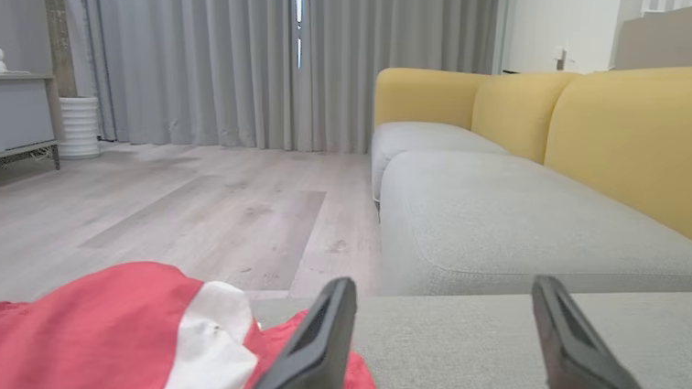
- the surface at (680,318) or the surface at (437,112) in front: The surface at (680,318).
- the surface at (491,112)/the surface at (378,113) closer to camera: The surface at (491,112).
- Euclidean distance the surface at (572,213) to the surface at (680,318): 42 centimetres.
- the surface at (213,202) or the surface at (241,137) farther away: The surface at (241,137).
